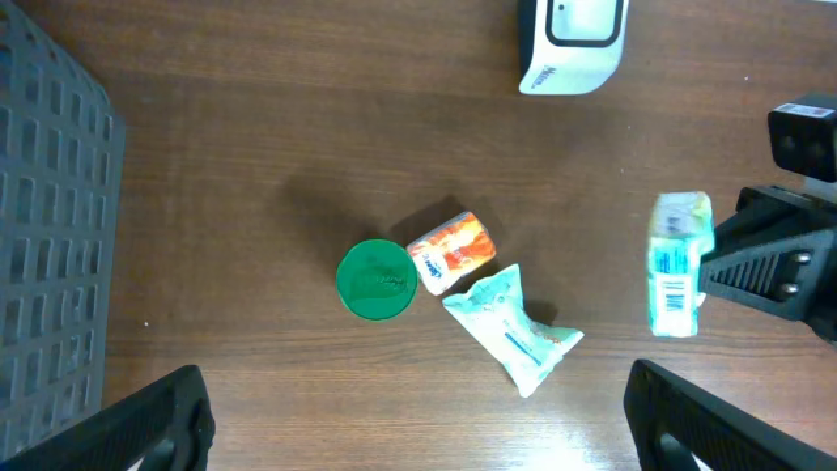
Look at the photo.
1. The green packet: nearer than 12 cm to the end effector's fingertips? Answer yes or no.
No.
